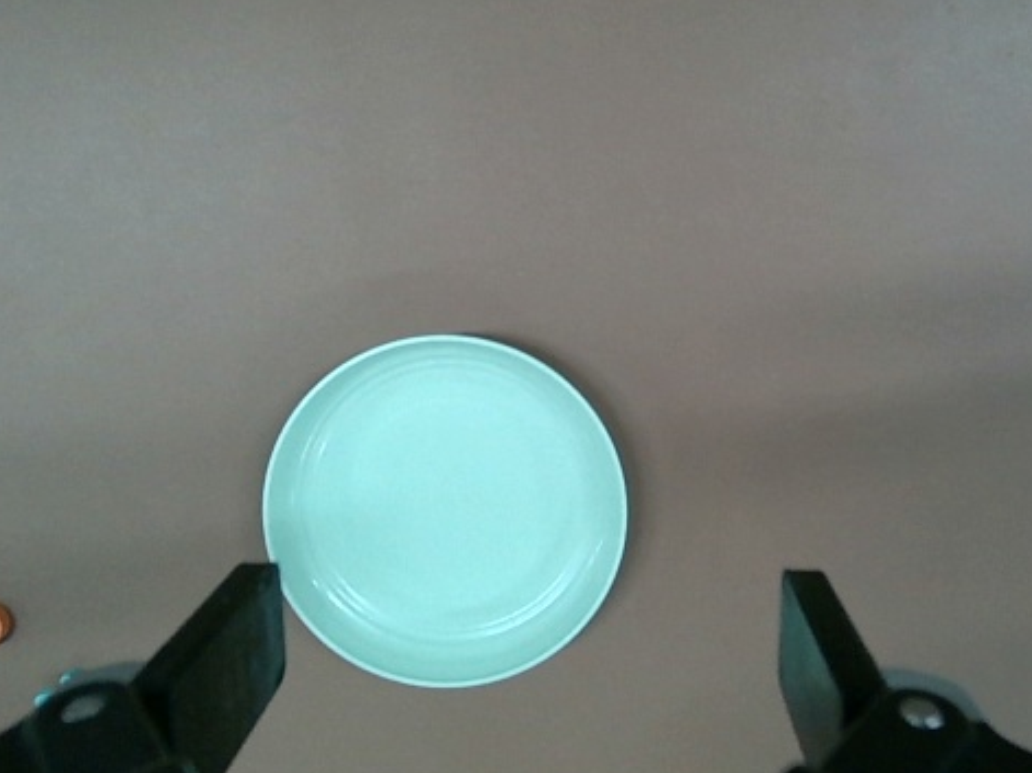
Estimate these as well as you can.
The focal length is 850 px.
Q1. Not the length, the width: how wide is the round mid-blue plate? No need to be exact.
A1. 8 inches.

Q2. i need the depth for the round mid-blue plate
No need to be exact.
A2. 19 inches.

